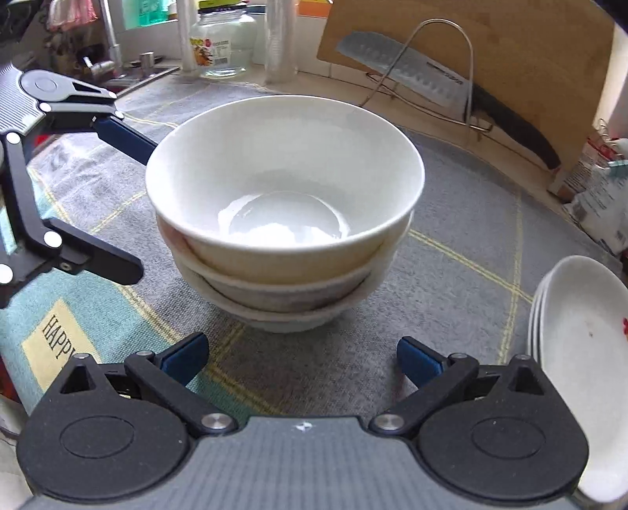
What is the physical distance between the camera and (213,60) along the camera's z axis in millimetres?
371

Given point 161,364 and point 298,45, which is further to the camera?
point 298,45

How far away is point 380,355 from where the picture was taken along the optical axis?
0.498ft

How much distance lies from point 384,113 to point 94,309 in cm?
37.2

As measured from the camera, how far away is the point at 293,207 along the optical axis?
0.15m

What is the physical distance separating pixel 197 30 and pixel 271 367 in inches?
19.89

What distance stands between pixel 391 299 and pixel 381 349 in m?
0.04

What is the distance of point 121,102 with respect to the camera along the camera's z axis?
35.6 cm

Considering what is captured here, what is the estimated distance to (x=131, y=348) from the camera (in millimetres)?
143

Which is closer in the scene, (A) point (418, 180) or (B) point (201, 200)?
(A) point (418, 180)

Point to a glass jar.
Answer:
[224, 39]

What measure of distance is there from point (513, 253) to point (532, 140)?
5.57 inches

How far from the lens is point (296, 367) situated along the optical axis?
0.15 metres

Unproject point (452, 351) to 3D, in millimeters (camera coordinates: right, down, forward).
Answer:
(89, 50, 154)

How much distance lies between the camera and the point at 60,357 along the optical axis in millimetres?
133

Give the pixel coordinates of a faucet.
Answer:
[110,43]

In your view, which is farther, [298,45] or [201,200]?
[298,45]

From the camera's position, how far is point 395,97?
1.234 ft

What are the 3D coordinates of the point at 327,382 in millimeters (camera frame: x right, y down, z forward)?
(12, 59, 142)
